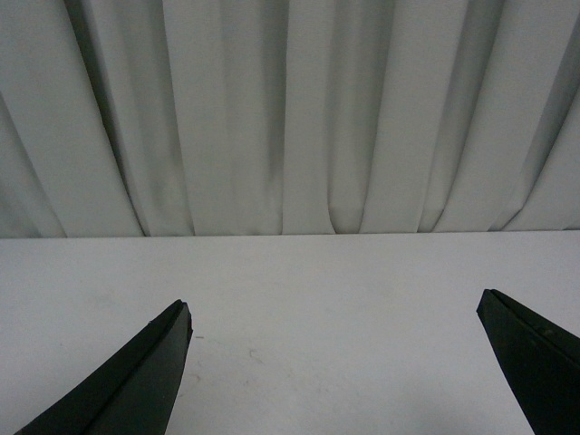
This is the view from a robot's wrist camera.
Tell me how far it is between the spot at pixel (236, 401) and the spot at pixel (398, 31). Report lengths in centimeters. Answer: About 42.9 centimeters.
What's the distance to the spot at pixel (37, 362) from the camera position? Report lengths in centimeters. Answer: About 39.5 centimeters.
What distance is there between the spot at pixel (505, 165) and the spot at pixel (249, 350)? Report lengths in centimeters. Answer: About 41.8 centimeters.
